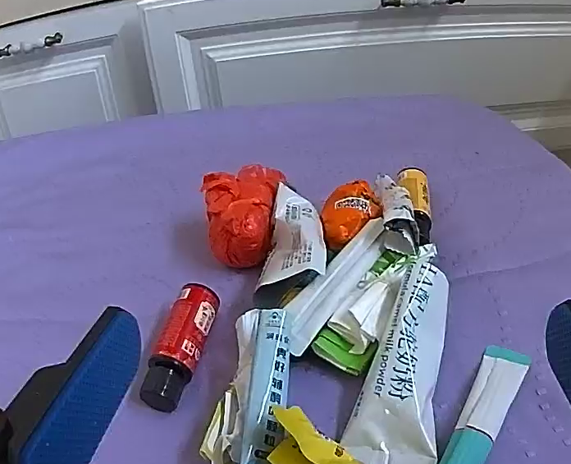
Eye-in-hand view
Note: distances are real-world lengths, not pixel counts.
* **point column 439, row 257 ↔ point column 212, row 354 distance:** 14.5 cm
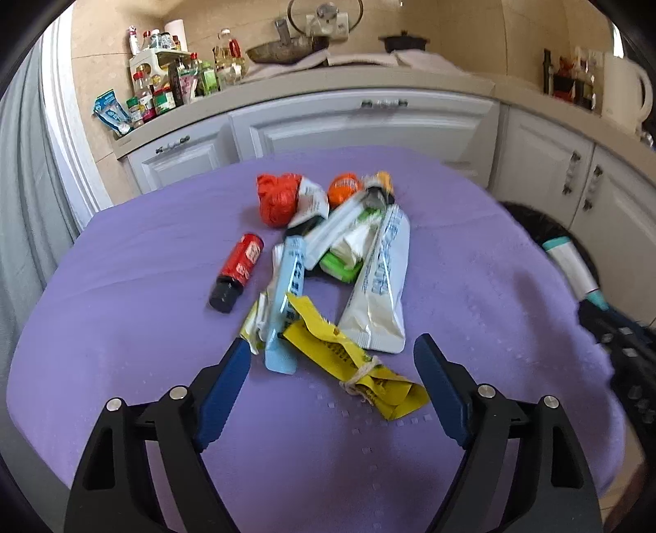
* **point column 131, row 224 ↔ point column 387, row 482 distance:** 48.0 cm
